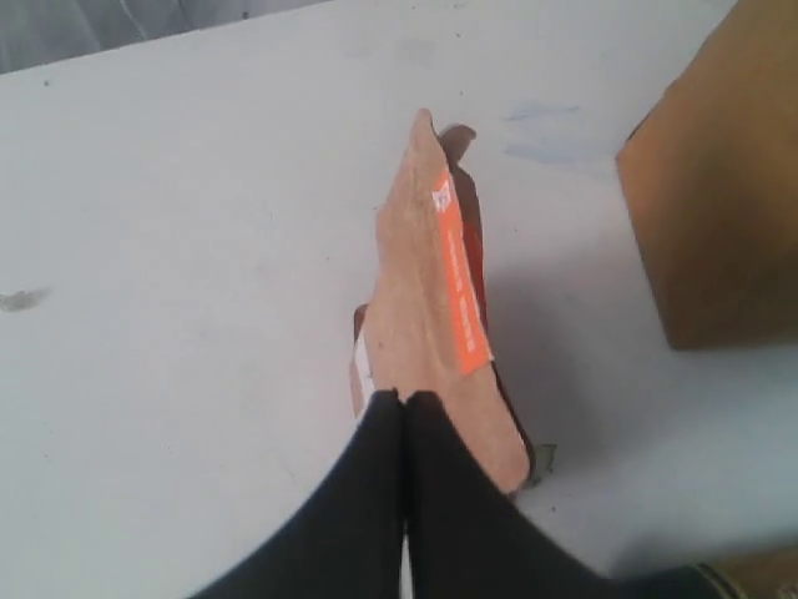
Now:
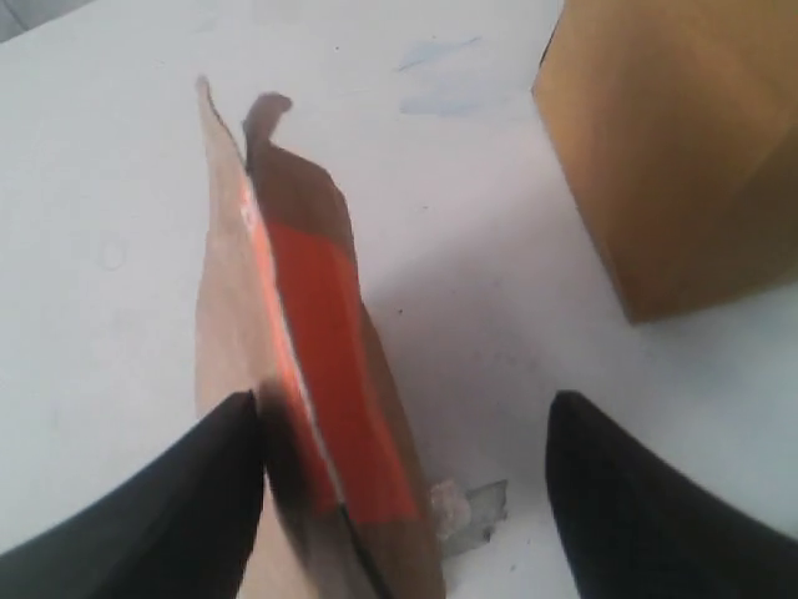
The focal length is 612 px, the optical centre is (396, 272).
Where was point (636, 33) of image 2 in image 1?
[720, 130]
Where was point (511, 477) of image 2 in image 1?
[560, 444]
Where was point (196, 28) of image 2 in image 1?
[349, 55]
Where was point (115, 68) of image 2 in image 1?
[280, 73]
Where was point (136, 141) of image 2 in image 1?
[292, 134]
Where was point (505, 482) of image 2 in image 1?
[555, 446]
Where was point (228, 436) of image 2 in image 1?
on the gripper
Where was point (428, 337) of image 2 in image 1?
[507, 329]
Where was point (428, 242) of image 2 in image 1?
[516, 257]
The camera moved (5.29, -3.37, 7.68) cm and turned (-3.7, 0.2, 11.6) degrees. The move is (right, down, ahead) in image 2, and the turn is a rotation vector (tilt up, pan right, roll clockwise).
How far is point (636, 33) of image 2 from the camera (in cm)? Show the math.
In image 1: (720, 130)
Lens distortion: small
With the camera's turn undone = (720, 130) rotated by (3.7, -0.2, -11.6) degrees = (684, 24)
Parallax in x = 684 - 636 = 48 px
Pixels from centre = 684 - 396 = 288 px
Depth = (focal length * move right - pixels from centre * move ahead) / parallax = (612 * 5.29 - 288 * 7.68) / 48 = (3237.48 - 2211.84) / 48 = 1025.64 / 48 = 21.4 cm
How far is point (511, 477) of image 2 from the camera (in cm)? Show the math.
In image 1: (560, 444)
Lens distortion: small
With the camera's turn undone = (560, 444) rotated by (3.7, -0.2, -11.6) degrees = (582, 367)
Parallax in y = 367 - 477 = -110 px
Pixels from centre = 367 - 272 = 95 px
Depth = (focal length * move down - pixels from centre * move ahead) / parallax = (612 * (-3.37) - 95 * 7.68) / (-110) = (-2062.44 - 729.6) / (-110) = -2792.04 / (-110) = 25.4 cm
